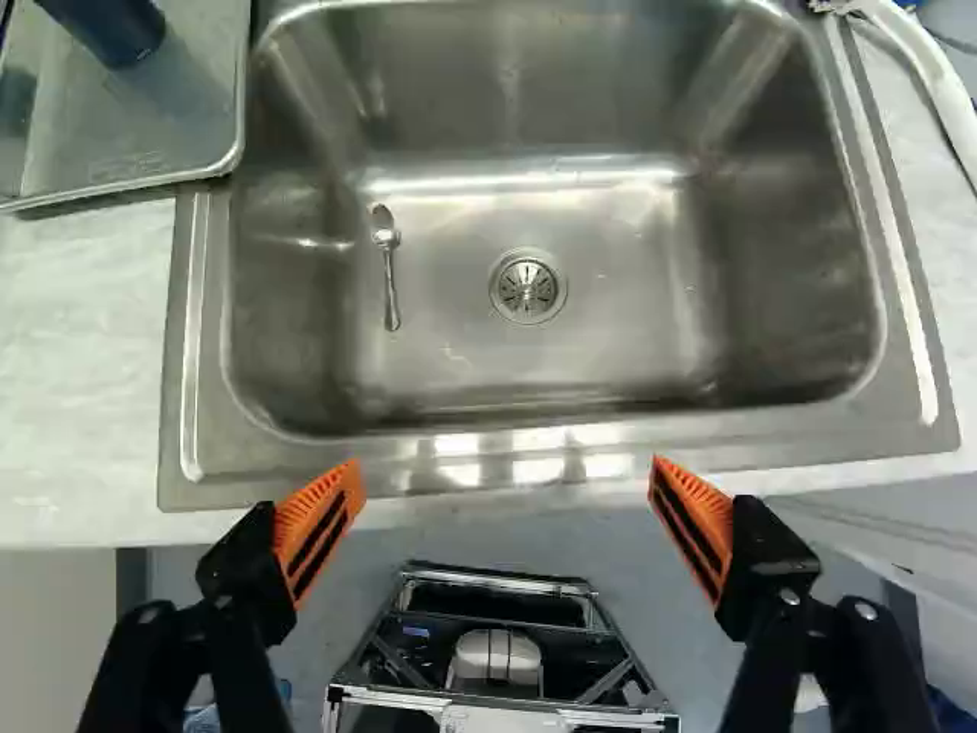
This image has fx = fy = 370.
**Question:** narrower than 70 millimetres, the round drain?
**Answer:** nope

